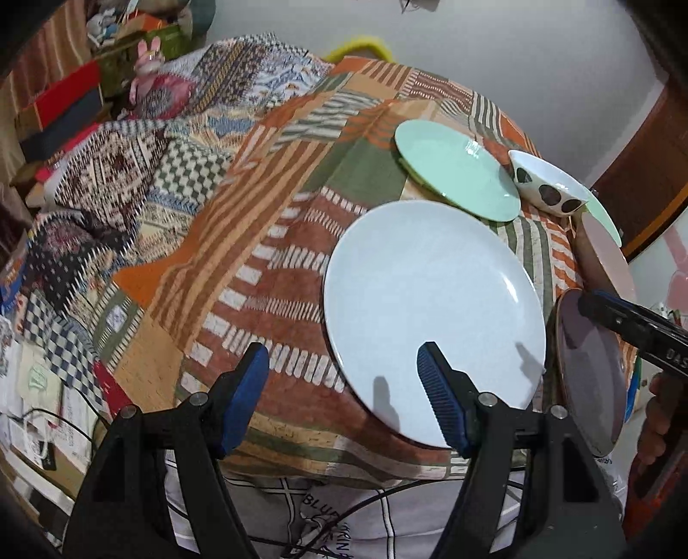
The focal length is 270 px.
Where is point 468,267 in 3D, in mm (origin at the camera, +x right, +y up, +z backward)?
(106, 9, -210)

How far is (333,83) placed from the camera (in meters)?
0.509

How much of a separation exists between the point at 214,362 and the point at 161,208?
32.1 cm

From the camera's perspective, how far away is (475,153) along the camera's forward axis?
325mm

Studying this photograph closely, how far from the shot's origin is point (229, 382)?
79 millimetres

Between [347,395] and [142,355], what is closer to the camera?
[347,395]

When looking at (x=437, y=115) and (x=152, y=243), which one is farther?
(x=437, y=115)

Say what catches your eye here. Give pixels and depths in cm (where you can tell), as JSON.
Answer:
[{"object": "patterned quilt", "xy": [141, 171], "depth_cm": 34.1}, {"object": "wooden door", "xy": [645, 171]}]

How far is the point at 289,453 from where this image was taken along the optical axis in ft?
0.446

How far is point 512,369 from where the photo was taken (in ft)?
0.554

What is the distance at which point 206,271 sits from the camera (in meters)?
0.198

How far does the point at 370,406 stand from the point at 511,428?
3.50 inches

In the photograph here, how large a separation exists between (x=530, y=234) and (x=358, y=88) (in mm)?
476

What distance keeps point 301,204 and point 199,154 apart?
283 mm

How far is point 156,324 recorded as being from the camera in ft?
0.697

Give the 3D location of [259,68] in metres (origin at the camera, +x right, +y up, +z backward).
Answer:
(-0.244, 0.596, -0.549)

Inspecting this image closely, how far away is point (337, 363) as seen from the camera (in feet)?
0.485
